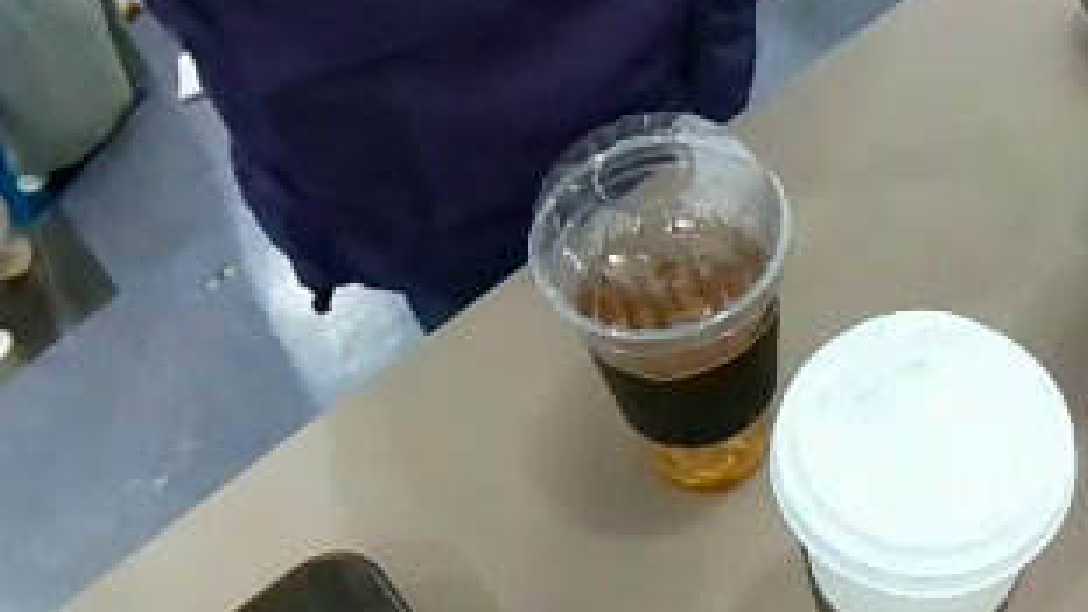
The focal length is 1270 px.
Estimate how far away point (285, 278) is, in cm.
186.5
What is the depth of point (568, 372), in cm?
59.4
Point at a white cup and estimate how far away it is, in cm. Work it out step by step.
Pixel: (921, 456)
Edges: (776, 422), (1022, 570)
Span in pixels = √((1022 − 776)² + (570 − 422)²) = 287 px
Physical span ≈ 8.3 cm
Depth = focal length × physical span / span in pixels = 1270 × 8.3 / 287 = 36.7 cm
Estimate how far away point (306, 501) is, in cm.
58.7
